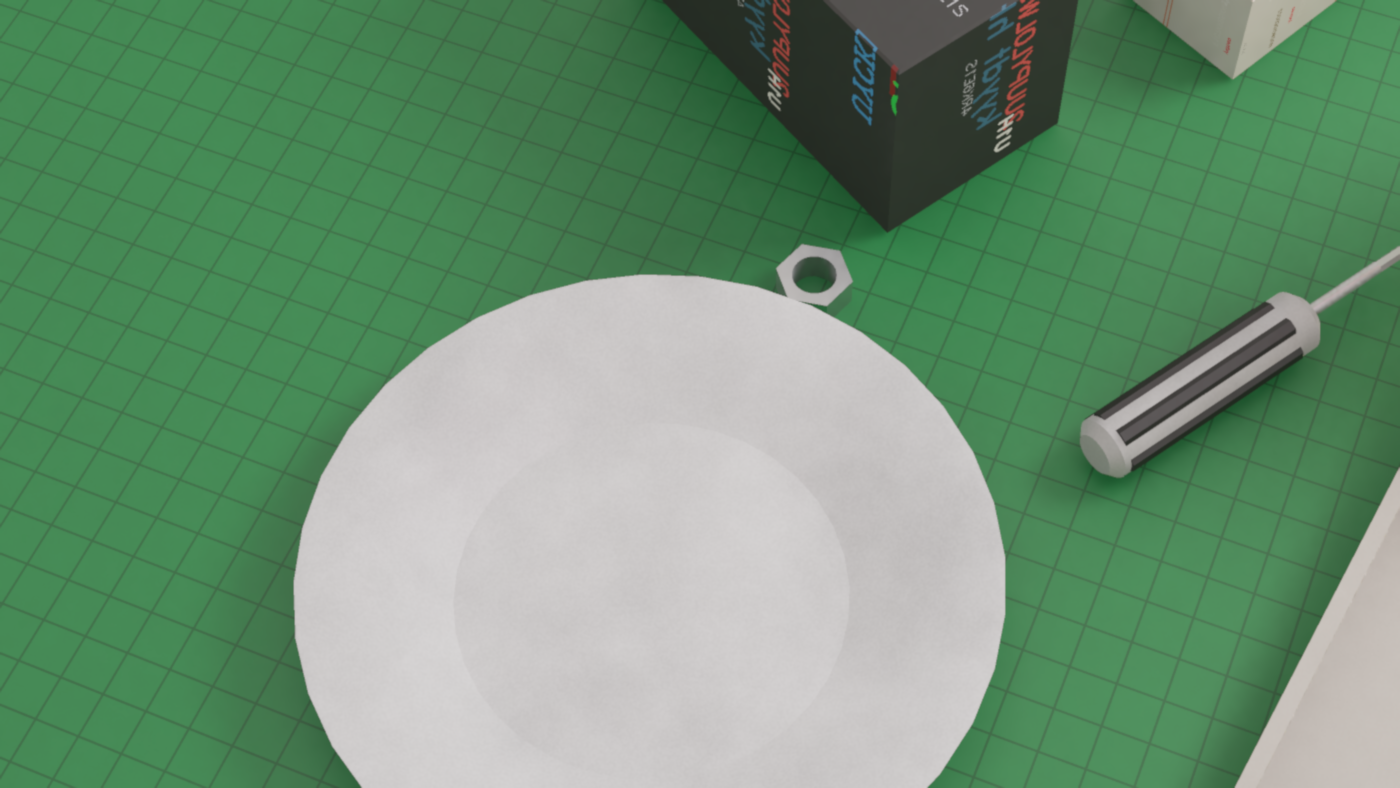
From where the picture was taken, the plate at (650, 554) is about 65.8 centimeters away.
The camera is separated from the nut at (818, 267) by 70.4 centimeters.
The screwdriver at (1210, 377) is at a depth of 66.4 centimeters.
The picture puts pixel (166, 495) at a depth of 67.5 centimeters.
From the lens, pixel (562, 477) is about 67.0 centimeters away.
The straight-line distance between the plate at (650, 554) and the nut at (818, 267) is 10.4 centimeters.
